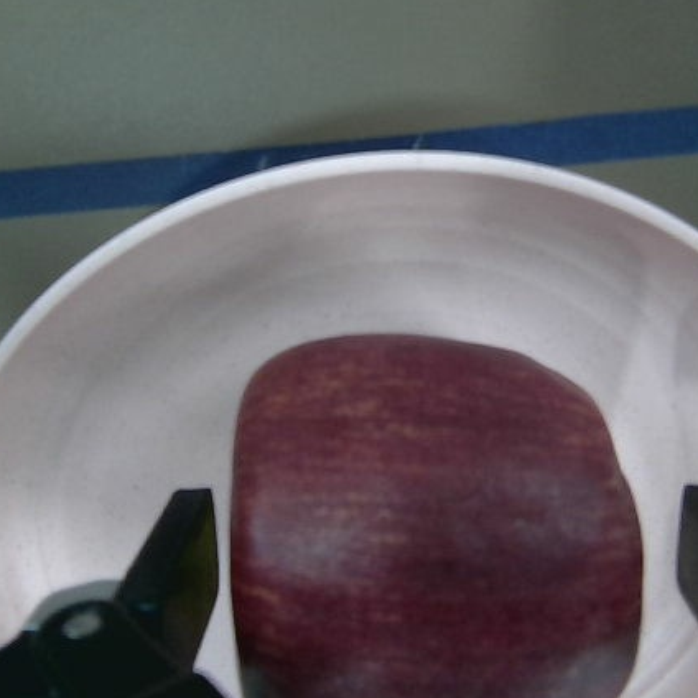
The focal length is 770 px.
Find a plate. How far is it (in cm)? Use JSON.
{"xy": [101, 410], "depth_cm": 16.9}
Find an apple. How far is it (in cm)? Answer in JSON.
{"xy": [437, 555], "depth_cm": 10.7}
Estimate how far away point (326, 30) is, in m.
0.149
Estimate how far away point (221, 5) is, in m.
0.146
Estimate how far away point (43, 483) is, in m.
0.171
